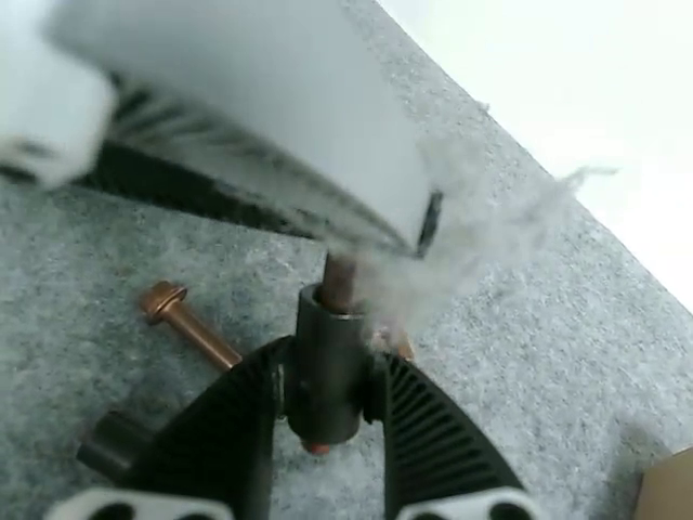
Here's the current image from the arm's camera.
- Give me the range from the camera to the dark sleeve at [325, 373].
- 11.7 centimeters
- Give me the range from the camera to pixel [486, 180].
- 39.2 centimeters
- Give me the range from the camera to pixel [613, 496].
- 24.9 centimeters
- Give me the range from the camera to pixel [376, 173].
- 6.6 centimeters
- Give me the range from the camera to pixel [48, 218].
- 19.9 centimeters
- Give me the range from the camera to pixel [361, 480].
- 19.3 centimeters
